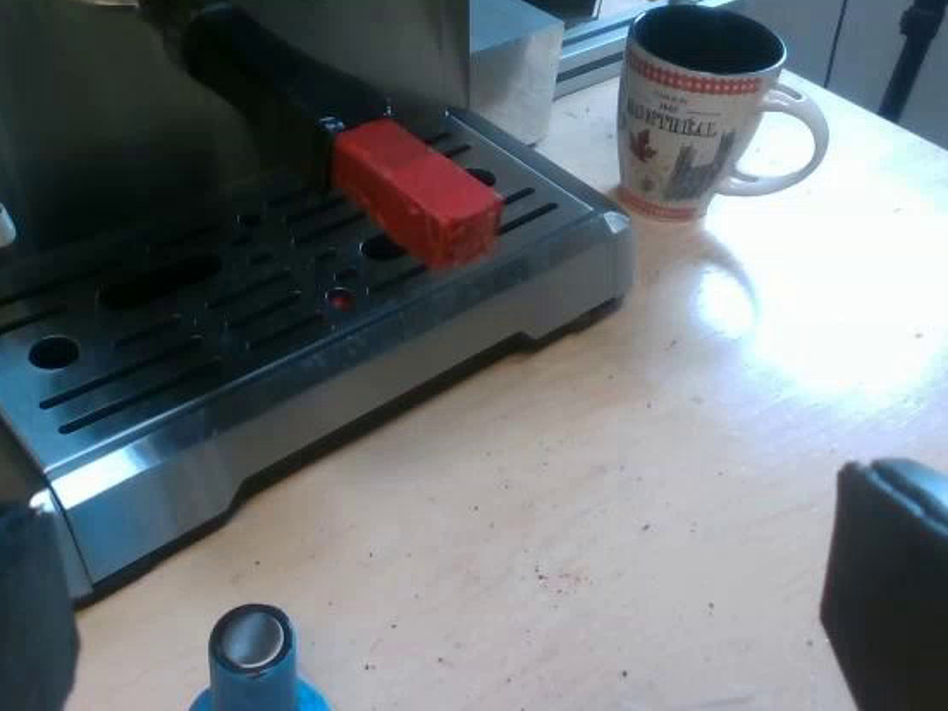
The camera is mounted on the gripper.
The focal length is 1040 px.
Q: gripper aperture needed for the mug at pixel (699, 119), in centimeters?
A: About 10.3 centimeters.
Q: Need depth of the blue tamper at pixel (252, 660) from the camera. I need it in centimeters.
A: About 29.6 centimeters.
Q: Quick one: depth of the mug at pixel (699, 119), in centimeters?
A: About 54.5 centimeters.
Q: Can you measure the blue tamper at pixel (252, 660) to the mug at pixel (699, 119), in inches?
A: About 14.8 inches.
